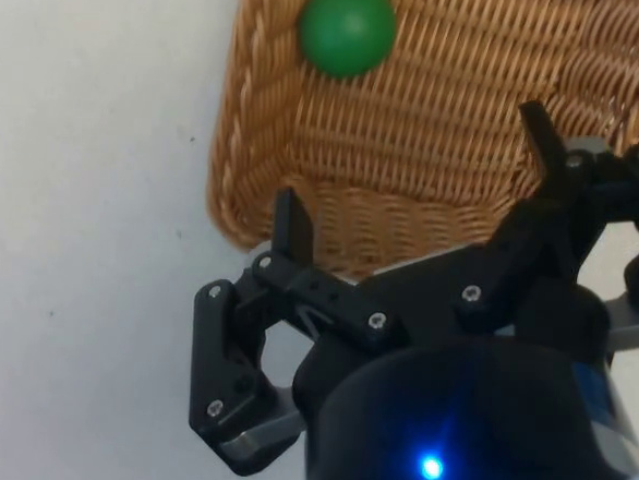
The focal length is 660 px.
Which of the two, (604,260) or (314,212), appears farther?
(604,260)

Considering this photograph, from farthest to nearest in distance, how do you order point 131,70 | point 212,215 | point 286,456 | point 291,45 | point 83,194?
point 286,456
point 83,194
point 131,70
point 212,215
point 291,45

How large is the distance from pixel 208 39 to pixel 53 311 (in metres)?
0.219

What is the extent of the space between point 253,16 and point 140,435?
0.361 m

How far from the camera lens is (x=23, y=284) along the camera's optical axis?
43.5 centimetres

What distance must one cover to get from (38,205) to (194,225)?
9.2 cm

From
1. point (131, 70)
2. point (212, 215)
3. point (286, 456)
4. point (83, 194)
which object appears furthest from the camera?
point (286, 456)

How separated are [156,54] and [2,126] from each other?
3.92 inches

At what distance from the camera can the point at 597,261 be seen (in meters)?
0.415

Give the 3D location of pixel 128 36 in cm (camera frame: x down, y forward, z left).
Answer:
(-10.3, 34.2, 9.7)

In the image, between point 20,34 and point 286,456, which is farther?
point 286,456

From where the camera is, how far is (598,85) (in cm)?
31.7

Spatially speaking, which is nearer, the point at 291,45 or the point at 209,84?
the point at 291,45

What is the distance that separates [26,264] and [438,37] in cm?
28.7

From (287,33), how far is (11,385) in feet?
1.127

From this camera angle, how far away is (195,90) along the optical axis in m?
0.357

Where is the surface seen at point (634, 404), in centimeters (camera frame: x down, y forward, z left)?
(12.0, 48.2, -22.9)

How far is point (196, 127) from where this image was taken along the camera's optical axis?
36.9cm

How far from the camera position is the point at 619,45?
1.003 feet

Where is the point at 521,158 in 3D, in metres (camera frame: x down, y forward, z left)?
(-0.044, 0.360, -0.110)

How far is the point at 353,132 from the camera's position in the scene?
35.5 centimetres

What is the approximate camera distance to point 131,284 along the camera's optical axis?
43.3 centimetres

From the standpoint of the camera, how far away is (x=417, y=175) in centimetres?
36.8
